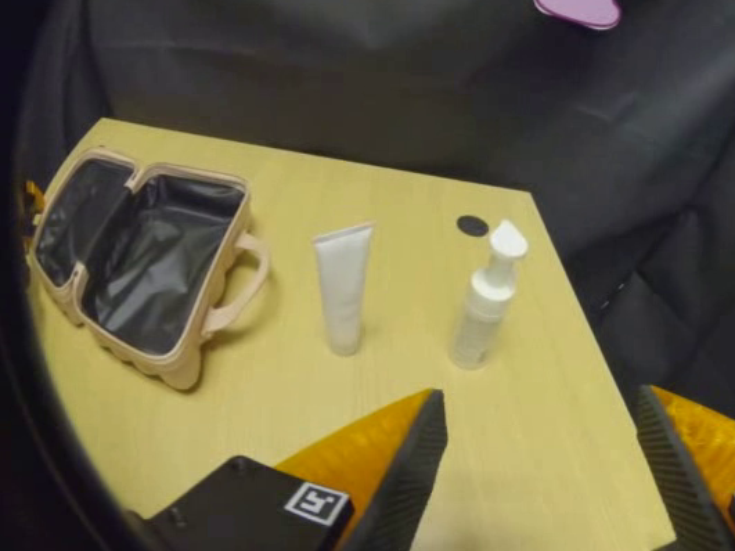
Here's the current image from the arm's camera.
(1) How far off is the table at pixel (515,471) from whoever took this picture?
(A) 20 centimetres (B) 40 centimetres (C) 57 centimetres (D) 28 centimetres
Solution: B
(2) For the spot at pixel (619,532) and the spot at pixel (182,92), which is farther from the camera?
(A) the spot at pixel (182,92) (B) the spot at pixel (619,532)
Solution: A
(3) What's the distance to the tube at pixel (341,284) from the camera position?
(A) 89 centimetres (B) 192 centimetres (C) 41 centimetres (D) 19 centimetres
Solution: C
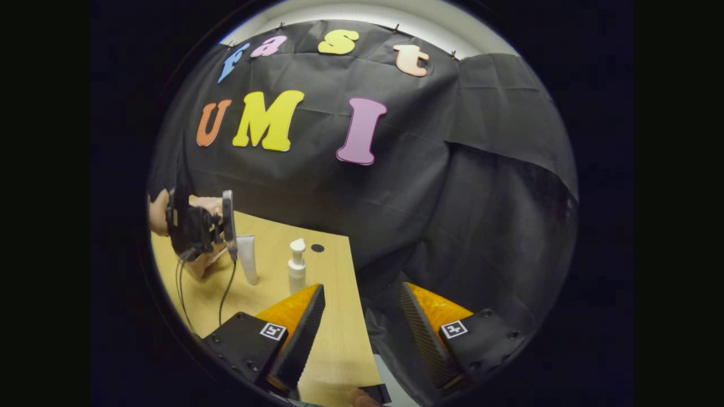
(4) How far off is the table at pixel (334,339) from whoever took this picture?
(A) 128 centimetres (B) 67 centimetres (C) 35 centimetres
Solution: C
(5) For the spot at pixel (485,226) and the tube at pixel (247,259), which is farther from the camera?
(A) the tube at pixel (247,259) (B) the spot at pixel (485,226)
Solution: B
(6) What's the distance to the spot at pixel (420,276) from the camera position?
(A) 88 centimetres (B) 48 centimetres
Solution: A
